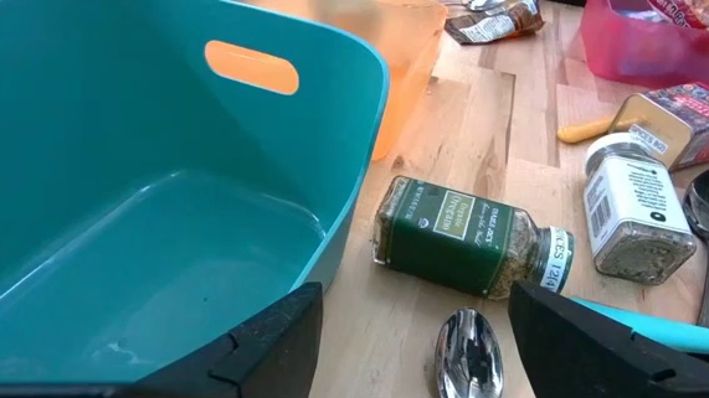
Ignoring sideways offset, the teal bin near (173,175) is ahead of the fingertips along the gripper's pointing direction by 179 mm.
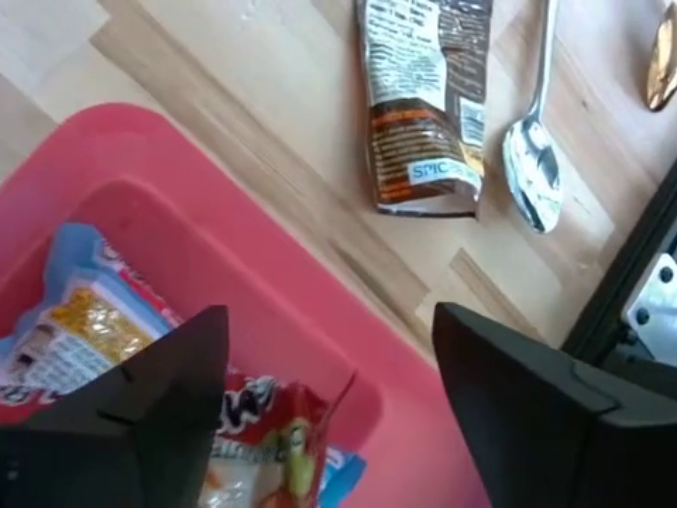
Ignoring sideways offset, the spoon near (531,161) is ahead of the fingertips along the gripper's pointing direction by 144 mm.
